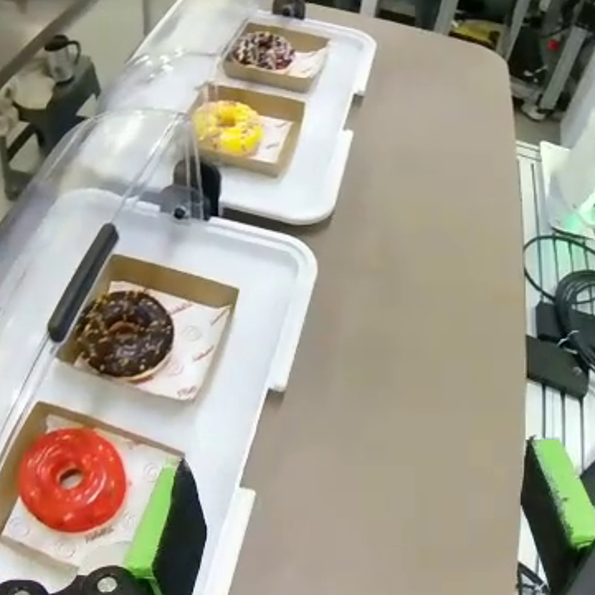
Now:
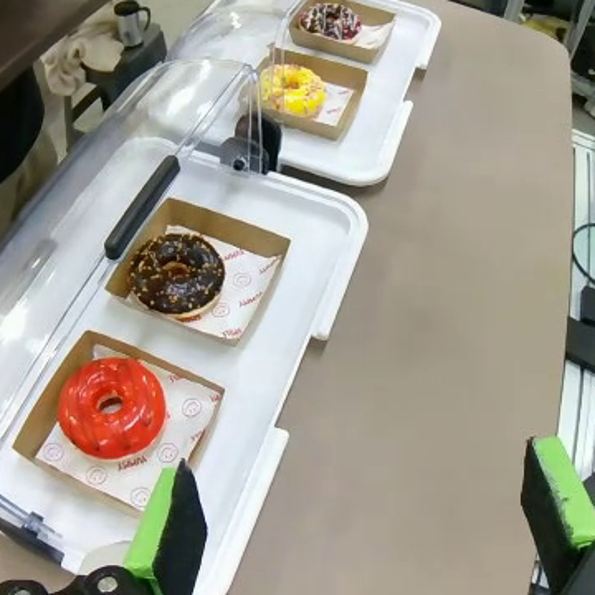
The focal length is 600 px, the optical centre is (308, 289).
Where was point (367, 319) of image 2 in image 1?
[324, 364]
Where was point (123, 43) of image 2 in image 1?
[54, 79]
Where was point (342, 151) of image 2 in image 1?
[284, 188]
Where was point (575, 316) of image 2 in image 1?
[532, 333]
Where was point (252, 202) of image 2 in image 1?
[196, 251]
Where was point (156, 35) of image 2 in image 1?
[87, 67]
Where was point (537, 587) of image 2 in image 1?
out of view
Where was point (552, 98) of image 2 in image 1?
[494, 112]
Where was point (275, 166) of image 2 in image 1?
[216, 210]
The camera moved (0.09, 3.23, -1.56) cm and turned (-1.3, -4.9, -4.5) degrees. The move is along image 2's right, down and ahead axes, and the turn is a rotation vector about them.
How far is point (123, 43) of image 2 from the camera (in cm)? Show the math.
Same point in image 1: (54, 79)
Lens distortion: too large to triangulate
Estimated depth: about 159.3 cm
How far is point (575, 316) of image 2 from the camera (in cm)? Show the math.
Same point in image 1: (532, 333)
Lens distortion: too large to triangulate
Estimated depth: about 80.3 cm
